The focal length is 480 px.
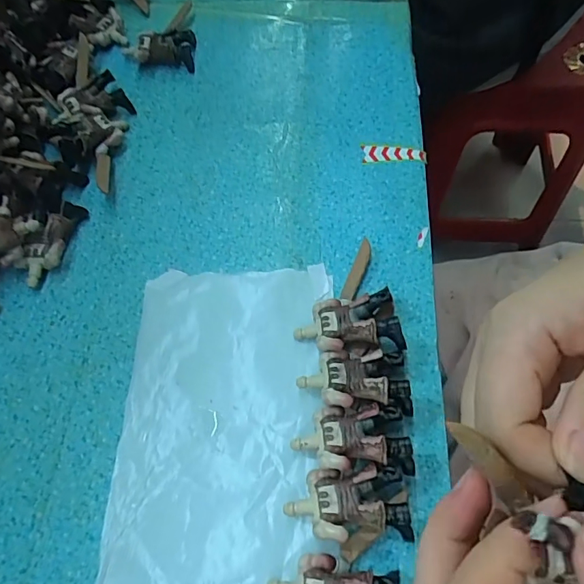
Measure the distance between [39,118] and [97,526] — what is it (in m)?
0.283

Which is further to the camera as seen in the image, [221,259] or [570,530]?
[221,259]

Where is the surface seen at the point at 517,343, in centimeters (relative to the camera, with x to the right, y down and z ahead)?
(7.9, 1.8, 16.6)

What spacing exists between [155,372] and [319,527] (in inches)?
4.92

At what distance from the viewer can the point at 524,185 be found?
1186 millimetres

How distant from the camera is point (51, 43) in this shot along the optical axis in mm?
377

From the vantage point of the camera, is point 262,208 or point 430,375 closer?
point 430,375

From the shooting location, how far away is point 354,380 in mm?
257

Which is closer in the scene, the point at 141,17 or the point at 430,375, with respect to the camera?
the point at 430,375

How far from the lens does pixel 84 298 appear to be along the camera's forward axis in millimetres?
303

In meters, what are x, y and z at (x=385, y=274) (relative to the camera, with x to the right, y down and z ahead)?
(0.061, -0.012, 0.309)

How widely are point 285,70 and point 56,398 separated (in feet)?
0.978

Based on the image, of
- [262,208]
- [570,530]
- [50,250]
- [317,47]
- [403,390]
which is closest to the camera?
[570,530]

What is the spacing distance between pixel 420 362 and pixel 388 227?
96mm

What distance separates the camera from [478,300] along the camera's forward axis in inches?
16.69

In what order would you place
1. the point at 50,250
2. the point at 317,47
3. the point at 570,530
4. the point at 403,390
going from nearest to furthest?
the point at 570,530 < the point at 403,390 < the point at 50,250 < the point at 317,47

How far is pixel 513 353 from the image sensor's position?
6.52 inches

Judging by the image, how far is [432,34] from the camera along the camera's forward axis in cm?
61.1

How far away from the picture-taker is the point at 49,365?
28.3 centimetres

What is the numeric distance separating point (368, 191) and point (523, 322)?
7.35 inches

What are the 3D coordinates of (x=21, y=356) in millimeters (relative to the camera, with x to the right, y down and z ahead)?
(-163, 39, 286)

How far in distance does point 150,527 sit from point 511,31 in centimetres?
64.3

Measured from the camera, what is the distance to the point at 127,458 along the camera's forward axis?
25.9 cm
